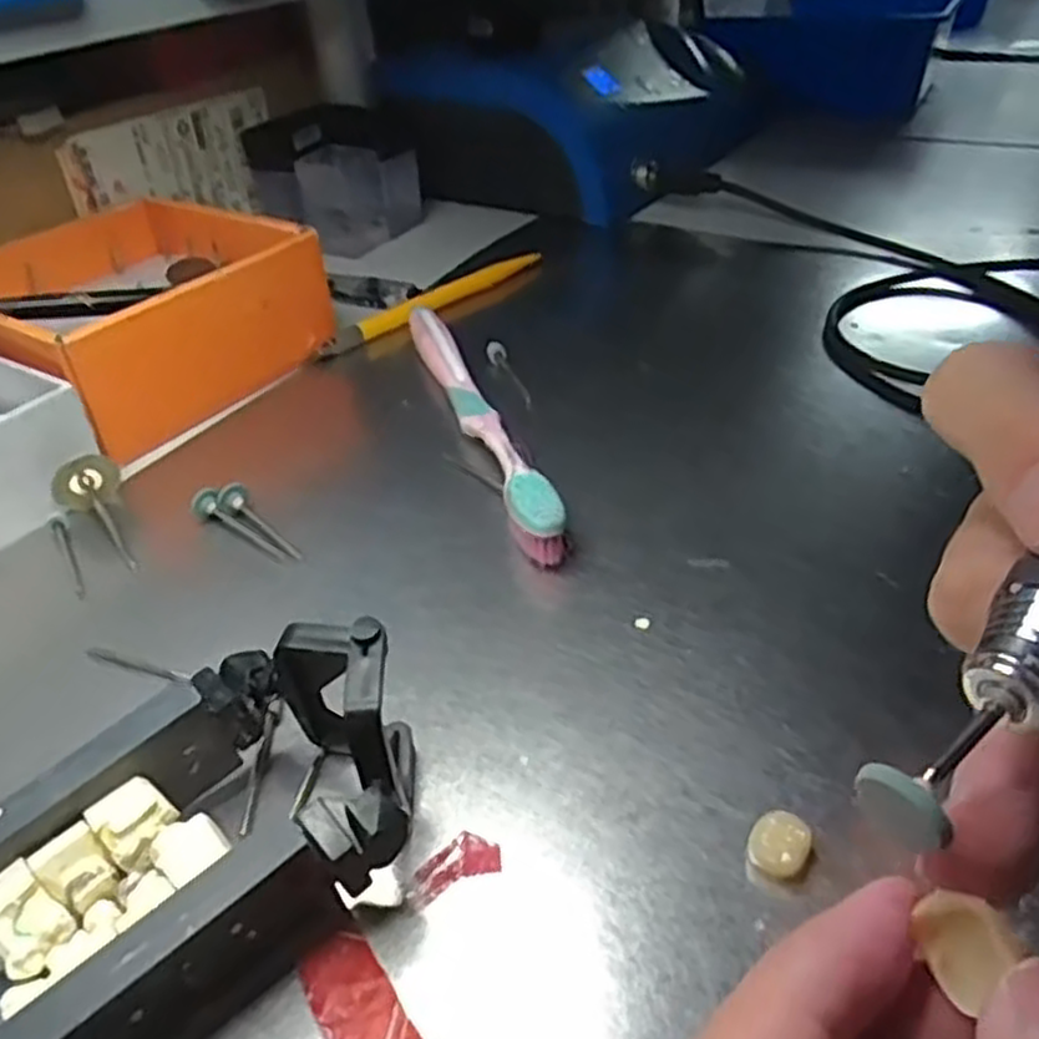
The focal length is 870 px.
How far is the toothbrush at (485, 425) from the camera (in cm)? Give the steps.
Edges: (427, 308), (561, 564)
Physical size parallel to the image plane ≈ 10.4 cm
Size in pixels = sqrt((561 - 427)^2 + (564 - 308)^2) = 289 px
Depth = focal length * physical size / size in pixels = 870 * 10.4 / 289 = 31.3 cm
